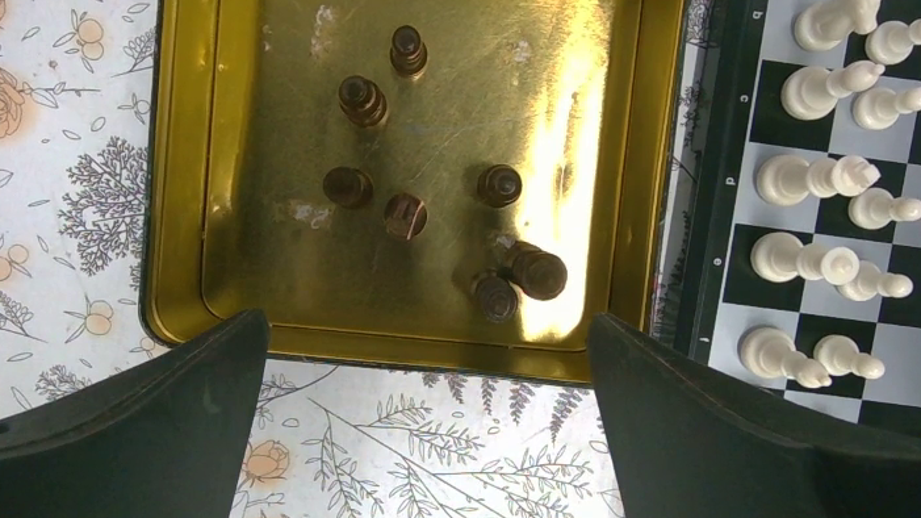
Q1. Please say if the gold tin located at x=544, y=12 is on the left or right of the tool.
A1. Easy: right.

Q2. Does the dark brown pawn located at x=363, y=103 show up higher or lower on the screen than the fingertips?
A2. In the frame, the dark brown pawn located at x=363, y=103 appears higher than the fingertips.

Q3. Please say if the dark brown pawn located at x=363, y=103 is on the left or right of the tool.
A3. Easy: left.

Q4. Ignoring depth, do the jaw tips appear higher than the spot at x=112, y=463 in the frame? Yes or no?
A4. Yes.

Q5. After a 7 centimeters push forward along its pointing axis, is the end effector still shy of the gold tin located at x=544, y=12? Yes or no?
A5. Yes

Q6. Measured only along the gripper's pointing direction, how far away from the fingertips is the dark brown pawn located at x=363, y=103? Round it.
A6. Something like 8 centimeters.

